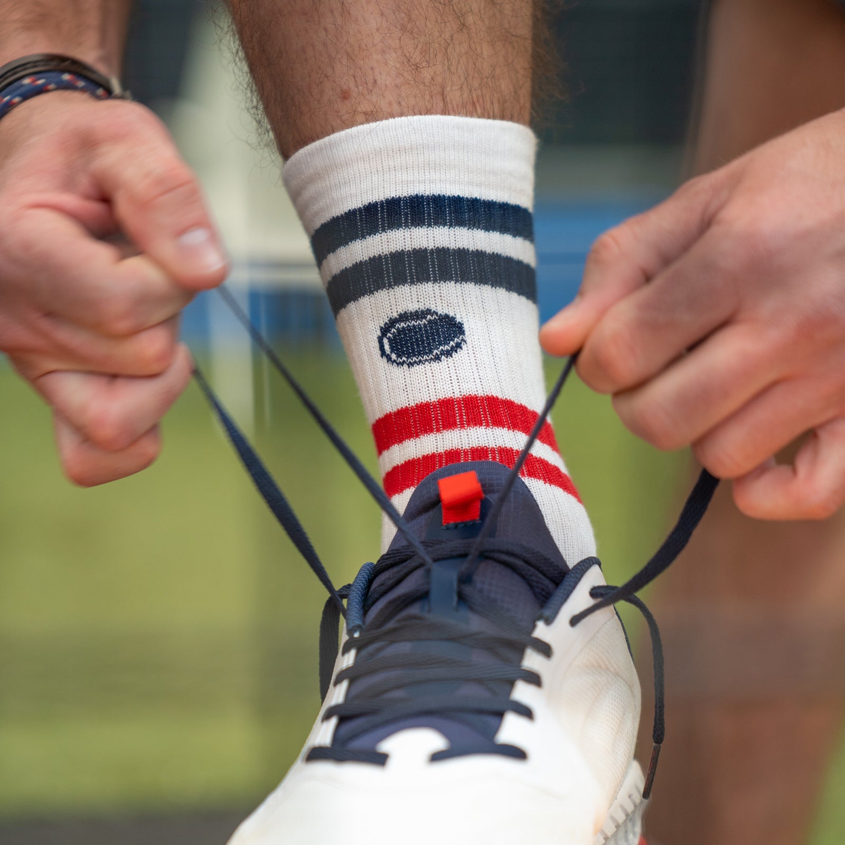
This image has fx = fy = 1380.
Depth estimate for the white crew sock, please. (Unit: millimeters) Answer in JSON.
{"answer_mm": 542}
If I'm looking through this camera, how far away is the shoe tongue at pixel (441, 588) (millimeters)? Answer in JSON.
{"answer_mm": 491}
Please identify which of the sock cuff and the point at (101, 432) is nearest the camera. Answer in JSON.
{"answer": "point at (101, 432)"}
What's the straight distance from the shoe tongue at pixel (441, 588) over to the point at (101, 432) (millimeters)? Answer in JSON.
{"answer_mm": 130}
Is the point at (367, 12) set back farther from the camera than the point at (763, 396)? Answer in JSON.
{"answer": true}
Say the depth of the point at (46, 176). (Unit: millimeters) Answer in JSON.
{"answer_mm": 470}
